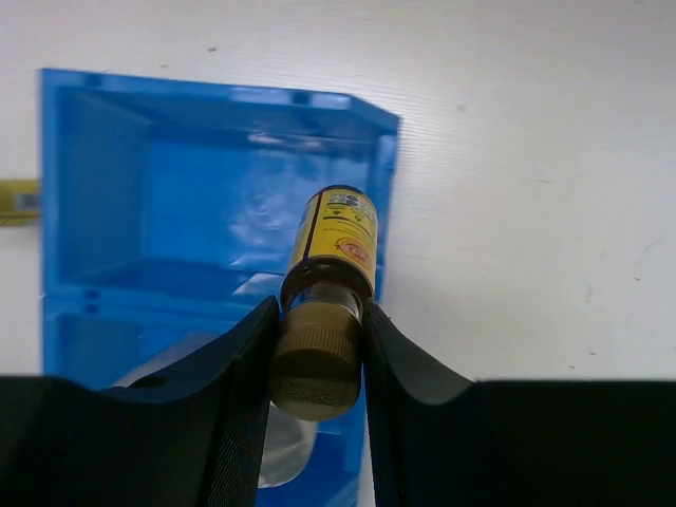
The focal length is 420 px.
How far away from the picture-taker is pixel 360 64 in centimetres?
35.4

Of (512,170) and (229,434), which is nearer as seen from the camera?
(229,434)

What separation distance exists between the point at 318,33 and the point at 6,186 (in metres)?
0.287

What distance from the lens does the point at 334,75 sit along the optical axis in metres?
0.357

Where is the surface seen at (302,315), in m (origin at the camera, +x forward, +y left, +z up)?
(0.129, 0.011, -0.017)

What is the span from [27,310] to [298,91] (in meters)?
0.355

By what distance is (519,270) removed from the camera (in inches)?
14.59

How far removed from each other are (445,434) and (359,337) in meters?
0.086

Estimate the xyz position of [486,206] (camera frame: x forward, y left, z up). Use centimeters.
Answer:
(36.5, -13.1, 4.7)

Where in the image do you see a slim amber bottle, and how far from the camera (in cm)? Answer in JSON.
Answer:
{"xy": [330, 275], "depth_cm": 15.8}

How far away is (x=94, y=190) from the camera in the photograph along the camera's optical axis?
31.0 centimetres

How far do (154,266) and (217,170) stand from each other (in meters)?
0.102

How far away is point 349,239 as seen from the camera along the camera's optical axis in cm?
17.4

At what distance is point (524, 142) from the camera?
0.355 metres

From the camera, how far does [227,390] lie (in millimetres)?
83

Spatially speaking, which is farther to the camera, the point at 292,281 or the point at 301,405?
the point at 292,281

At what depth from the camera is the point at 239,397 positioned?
92 mm

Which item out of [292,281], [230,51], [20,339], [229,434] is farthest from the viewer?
[20,339]
